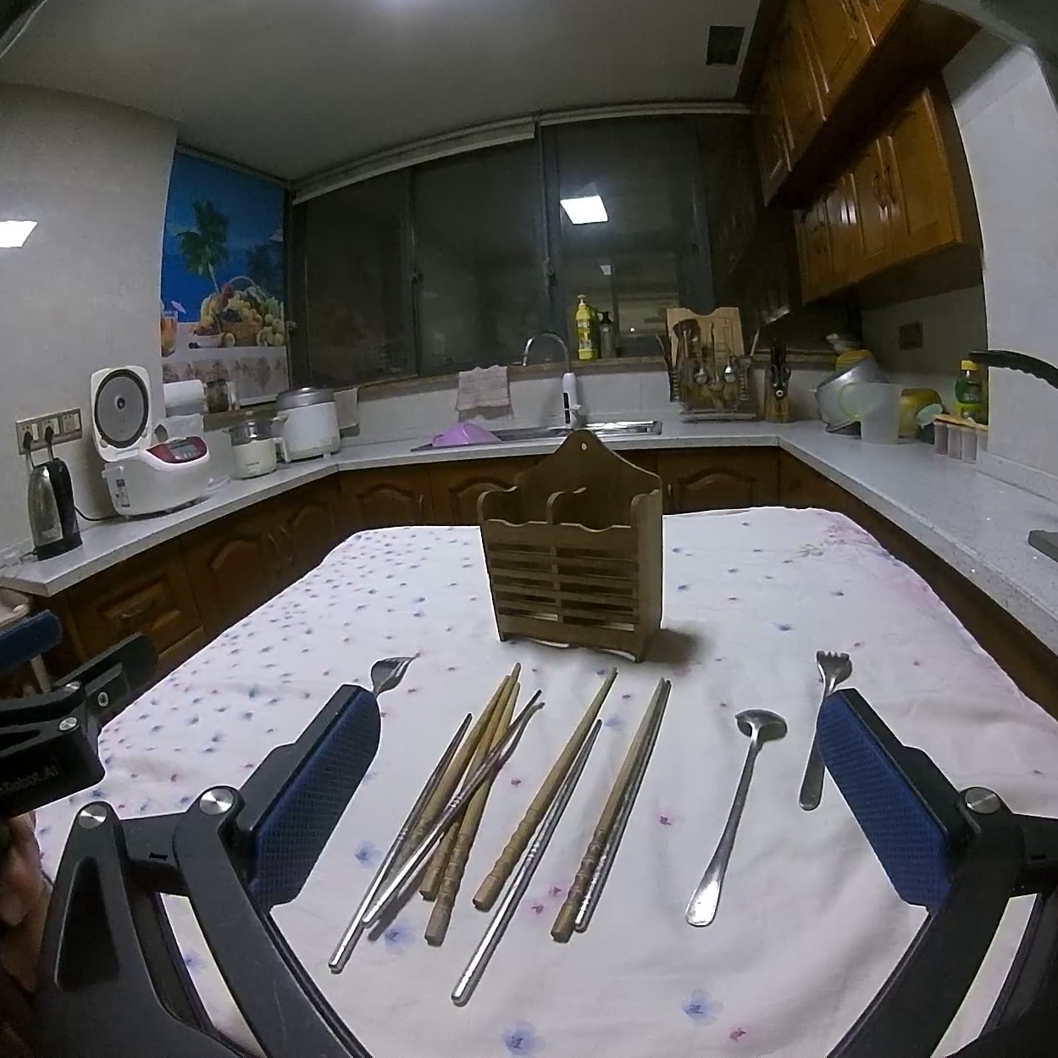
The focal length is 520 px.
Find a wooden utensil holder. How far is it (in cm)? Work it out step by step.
Pixel: (572, 551)
Endpoints: (570, 429), (570, 647)
Apparent size = 647 - 429 = 218 px
Real size ≈ 19.4 cm
Depth = focal length * real size / apparent size = 520 * 19.4 / 218 = 46.3 cm
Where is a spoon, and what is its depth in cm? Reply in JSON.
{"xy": [733, 813], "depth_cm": 25.4}
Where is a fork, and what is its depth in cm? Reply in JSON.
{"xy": [812, 782], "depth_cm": 26.7}
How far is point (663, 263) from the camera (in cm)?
194.9
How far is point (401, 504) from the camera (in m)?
1.612
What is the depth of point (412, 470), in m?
1.572
